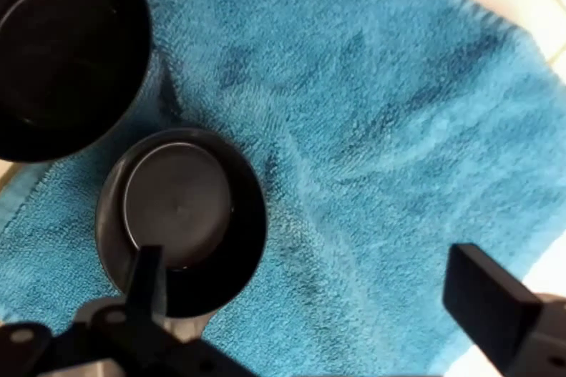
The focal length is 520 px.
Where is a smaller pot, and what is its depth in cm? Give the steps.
Location: (181, 204)
Opposite edges: (114, 166), (250, 278)
Span in pixels = √((250 - 114)² + (278 - 166)²) = 176 px
True span ≈ 8.8 cm
Distance = focal length · true span / span in pixels = 520 · 8.8 / 176 = 26.0 cm
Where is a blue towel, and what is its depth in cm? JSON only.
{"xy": [394, 107], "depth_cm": 28.1}
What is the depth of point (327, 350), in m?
0.30
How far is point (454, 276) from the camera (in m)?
0.15
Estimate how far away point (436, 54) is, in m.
0.28
